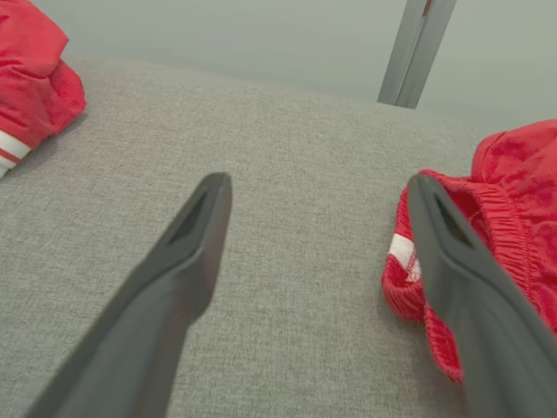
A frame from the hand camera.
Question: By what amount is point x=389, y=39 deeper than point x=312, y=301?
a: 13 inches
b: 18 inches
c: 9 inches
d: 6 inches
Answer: b

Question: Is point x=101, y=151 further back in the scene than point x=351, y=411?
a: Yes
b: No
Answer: a

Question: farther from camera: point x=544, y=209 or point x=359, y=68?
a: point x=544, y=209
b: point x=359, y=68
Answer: b

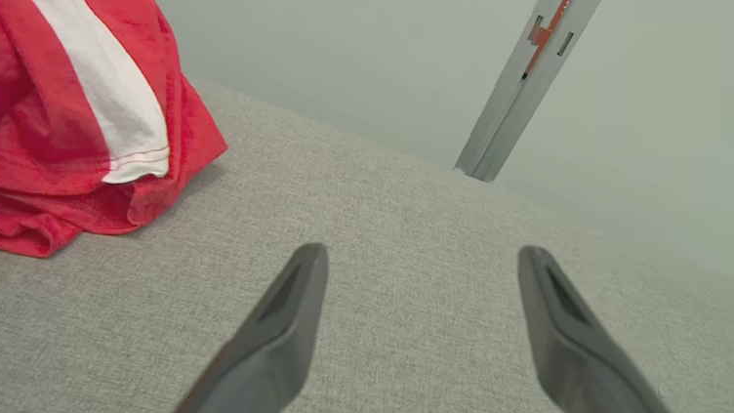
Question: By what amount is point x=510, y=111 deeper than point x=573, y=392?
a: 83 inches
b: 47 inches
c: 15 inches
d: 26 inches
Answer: d

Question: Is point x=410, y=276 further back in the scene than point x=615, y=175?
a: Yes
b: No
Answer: b

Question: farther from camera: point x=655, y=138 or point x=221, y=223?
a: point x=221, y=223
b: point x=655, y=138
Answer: b

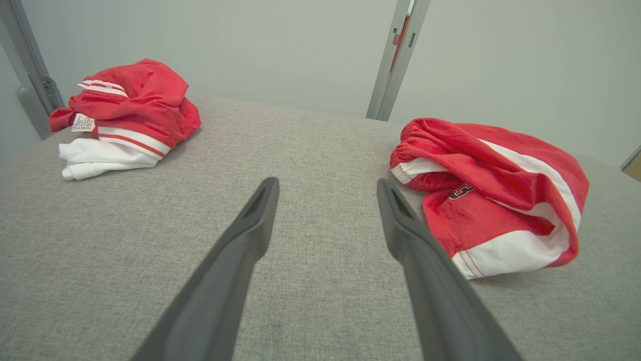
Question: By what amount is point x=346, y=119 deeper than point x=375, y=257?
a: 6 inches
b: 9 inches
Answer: b

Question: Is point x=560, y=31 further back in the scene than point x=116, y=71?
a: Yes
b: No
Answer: a

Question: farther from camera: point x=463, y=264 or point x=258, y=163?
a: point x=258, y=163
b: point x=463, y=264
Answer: a

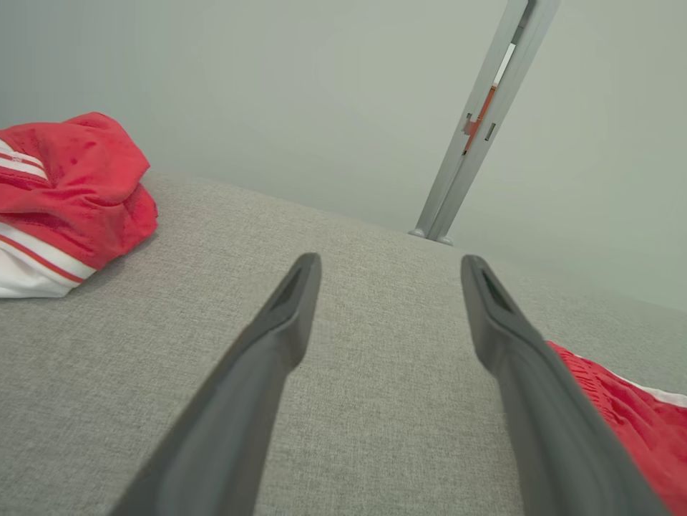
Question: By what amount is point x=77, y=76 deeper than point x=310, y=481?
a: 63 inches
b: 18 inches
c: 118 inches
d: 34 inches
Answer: b

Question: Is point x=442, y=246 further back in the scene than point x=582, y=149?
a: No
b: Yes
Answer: a

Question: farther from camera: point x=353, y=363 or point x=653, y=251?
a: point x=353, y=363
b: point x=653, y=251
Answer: b

